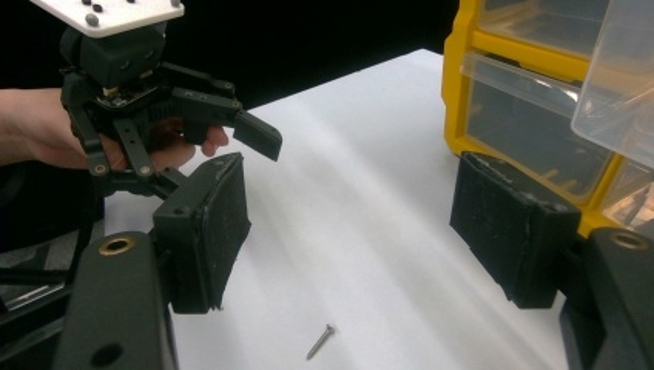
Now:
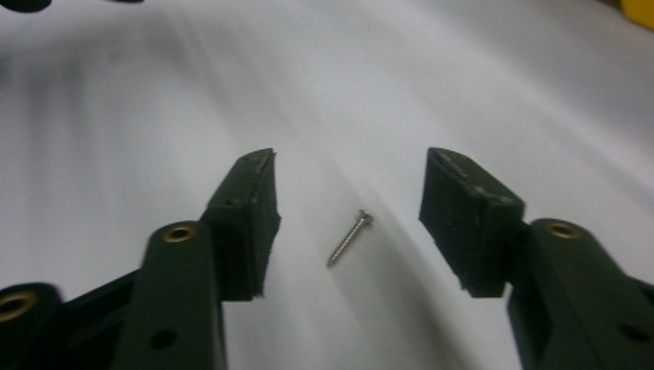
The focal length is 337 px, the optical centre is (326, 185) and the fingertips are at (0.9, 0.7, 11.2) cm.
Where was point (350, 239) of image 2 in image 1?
[320, 343]
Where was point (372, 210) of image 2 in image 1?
[336, 323]
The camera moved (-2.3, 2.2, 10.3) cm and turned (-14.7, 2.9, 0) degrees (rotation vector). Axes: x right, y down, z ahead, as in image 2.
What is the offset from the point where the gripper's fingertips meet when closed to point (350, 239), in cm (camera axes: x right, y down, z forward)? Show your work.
Same point in image 1: (320, 343)
Lens distortion: small
Without the rotation = (320, 343) rotated by (14.7, -2.9, 0) degrees = (304, 247)
Shift in x = 304 − 350 = -46 px
Pixels from centre = 304 − 326 = -22 px
Depth = (focal length × move right − pixels from centre × move ahead) ÷ shift = (337 × (-2.3) − (-22) × 10.3) ÷ (-46) = (-775.1 − (-226.6)) ÷ (-46) = -548.5 ÷ (-46) = 11.9 cm
Right of the camera = (x − centre x) × depth ÷ focal length = (350 − 326) × 11.9 ÷ 337 = 0.8 cm
Down from the camera = (y − centre y) × depth ÷ focal length = (239 − 185) × 11.9 ÷ 337 = 1.9 cm
Offset = (right, down, depth) − fingertips = (0.8, 1.9, 11.9) − (0.9, 0.7, 11.2) = (-0.1, 1.2, 0.7) cm
Is that point where the fingertips would close? maybe
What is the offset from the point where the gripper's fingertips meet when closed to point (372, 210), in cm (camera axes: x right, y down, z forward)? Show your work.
Same point in image 1: (336, 323)
Lens distortion: small
Without the rotation = (336, 323) rotated by (14.7, -2.9, 0) degrees = (319, 230)
Shift in x = 319 − 372 = -53 px
Pixels from centre = 319 − 326 = -7 px
Depth = (focal length × move right − pixels from centre × move ahead) ÷ shift = (337 × (-2.3) − (-7) × 10.3) ÷ (-53) = (-775.1 − (-72.1)) ÷ (-53) = -703 ÷ (-53) = 13.3 cm
Right of the camera = (x − centre x) × depth ÷ focal length = (372 − 326) × 13.3 ÷ 337 = 1.8 cm
Down from the camera = (y − centre y) × depth ÷ focal length = (210 − 185) × 13.3 ÷ 337 = 1.0 cm
Offset = (right, down, depth) − fingertips = (1.8, 1.0, 13.3) − (0.9, 0.7, 11.2) = (0.9, 0.3, 2.1) cm
Is that point where the fingertips would close? no
